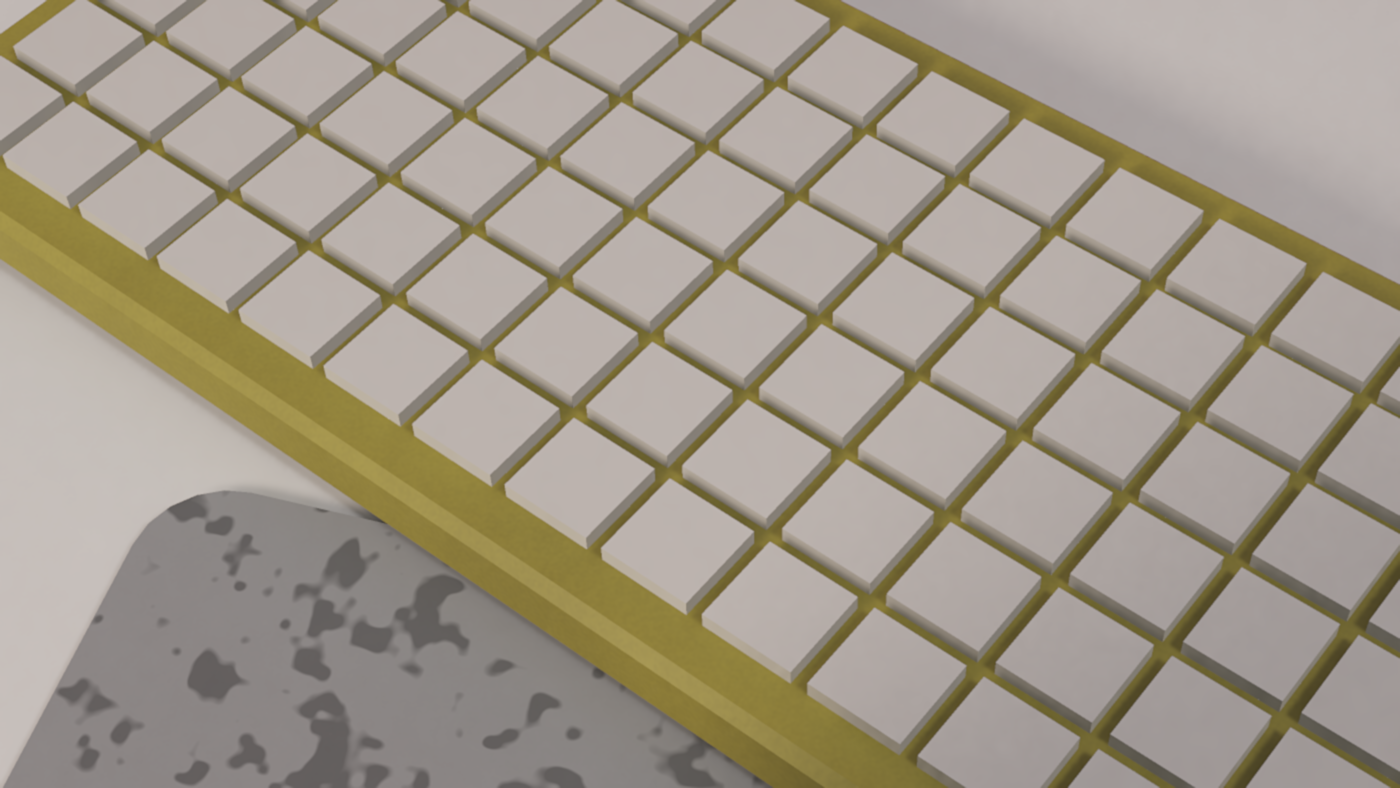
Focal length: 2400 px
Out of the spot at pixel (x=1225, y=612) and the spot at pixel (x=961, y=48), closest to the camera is the spot at pixel (x=1225, y=612).
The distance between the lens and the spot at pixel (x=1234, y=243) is three hundred eighty-six millimetres.
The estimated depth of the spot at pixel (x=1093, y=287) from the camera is three hundred eighty-one millimetres.
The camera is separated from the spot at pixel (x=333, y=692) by three hundred fifty-eight millimetres.
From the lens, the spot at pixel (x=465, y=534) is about three hundred sixty millimetres away.
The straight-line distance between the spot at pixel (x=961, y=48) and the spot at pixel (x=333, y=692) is one hundred seventy-two millimetres.
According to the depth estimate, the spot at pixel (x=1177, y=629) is three hundred forty-four millimetres from the camera.
